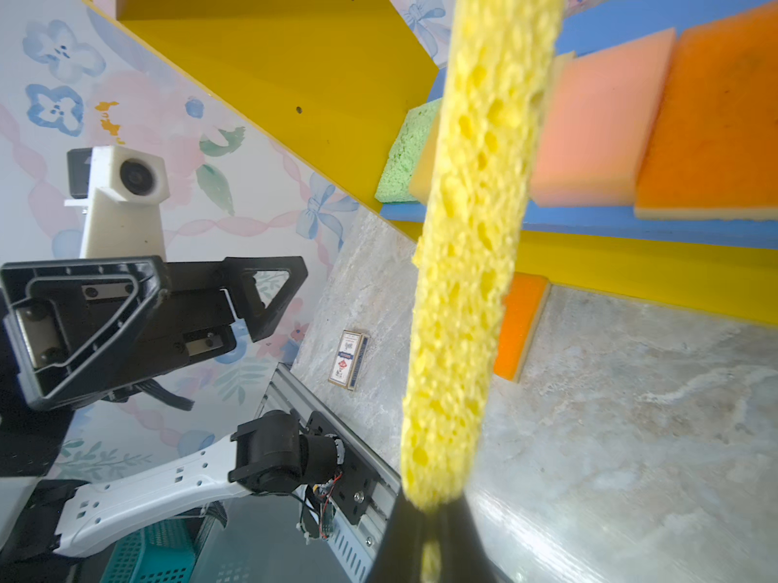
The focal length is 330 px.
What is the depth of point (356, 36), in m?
0.351
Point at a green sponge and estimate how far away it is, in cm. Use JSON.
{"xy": [417, 124], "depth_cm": 38.1}
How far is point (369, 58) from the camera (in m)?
0.365
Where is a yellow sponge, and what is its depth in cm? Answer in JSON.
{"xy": [505, 31], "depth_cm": 4.8}
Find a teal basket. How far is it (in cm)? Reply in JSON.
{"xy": [151, 557], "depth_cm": 60.9}
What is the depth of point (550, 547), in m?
0.298
